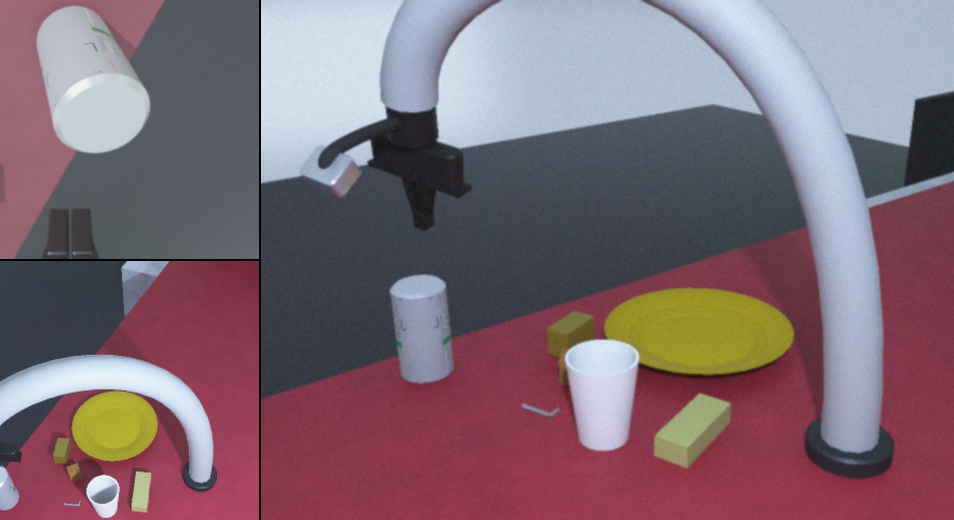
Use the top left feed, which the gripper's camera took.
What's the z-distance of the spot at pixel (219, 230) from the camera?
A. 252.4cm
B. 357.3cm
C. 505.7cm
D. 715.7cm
A.
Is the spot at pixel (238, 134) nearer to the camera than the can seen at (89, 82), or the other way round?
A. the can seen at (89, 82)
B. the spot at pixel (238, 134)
A.
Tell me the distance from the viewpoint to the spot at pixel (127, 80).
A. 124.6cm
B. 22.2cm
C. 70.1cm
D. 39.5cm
B.
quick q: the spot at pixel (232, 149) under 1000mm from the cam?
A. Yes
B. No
B.
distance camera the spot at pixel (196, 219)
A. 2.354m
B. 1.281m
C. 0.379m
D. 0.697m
A.
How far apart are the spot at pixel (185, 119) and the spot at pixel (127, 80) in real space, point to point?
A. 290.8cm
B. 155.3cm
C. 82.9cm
B.
